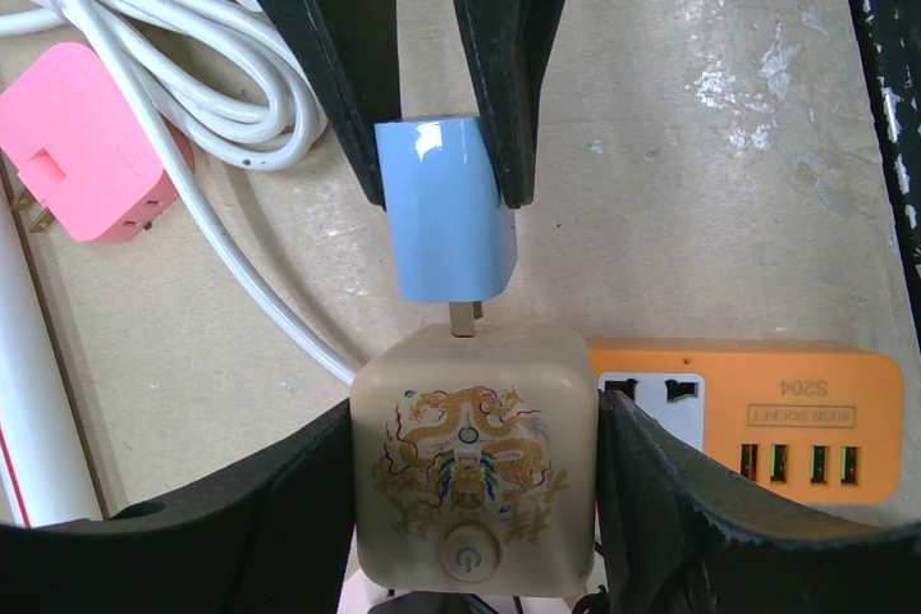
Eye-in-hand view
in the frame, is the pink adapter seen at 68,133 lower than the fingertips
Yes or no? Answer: No.
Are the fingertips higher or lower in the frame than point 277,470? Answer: Higher.
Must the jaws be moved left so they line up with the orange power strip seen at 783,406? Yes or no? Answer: No.
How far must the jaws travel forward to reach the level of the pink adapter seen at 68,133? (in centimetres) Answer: 11
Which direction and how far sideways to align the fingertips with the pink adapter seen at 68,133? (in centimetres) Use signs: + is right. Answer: -16
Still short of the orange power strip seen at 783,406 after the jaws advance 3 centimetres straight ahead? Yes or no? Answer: No.
